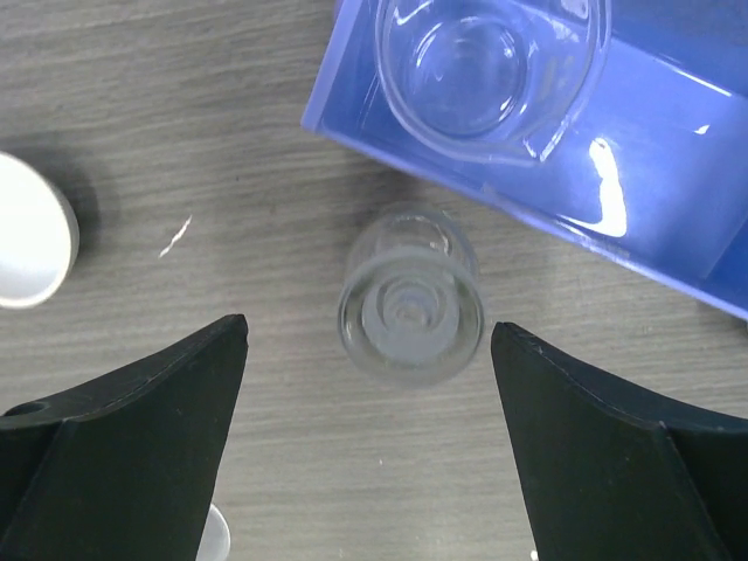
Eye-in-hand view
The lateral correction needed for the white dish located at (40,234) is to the left.
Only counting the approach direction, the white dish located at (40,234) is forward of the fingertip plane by 59 mm.
